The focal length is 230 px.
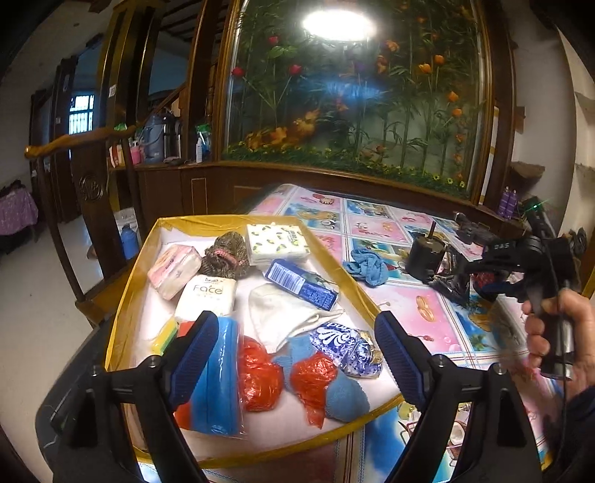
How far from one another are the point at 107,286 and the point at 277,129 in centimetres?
126.4

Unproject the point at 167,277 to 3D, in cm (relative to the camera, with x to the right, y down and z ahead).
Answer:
(-12.2, 2.5, 18.9)

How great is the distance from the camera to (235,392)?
0.388 ft

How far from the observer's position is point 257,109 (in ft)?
4.182

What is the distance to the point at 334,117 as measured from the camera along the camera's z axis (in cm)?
123.0

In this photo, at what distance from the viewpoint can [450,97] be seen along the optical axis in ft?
3.292

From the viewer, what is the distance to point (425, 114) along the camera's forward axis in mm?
1130

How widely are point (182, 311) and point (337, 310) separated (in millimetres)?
140

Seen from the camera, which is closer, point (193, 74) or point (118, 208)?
point (193, 74)

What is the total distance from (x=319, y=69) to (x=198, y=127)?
921 mm

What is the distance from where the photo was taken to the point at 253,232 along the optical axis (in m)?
0.278

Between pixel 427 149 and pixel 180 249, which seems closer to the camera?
pixel 180 249

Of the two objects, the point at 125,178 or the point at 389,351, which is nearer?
the point at 389,351

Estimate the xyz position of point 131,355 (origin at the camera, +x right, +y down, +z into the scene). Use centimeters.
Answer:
(-14.3, 9.1, 14.4)

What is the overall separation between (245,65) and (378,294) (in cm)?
160.8

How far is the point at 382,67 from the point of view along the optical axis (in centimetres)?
100.2

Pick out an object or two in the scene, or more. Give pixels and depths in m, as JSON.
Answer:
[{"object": "blue-and-red pack", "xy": [214, 375], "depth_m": 0.119}, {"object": "yellow tray", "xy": [350, 286], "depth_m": 0.247}]

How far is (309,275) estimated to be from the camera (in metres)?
0.229
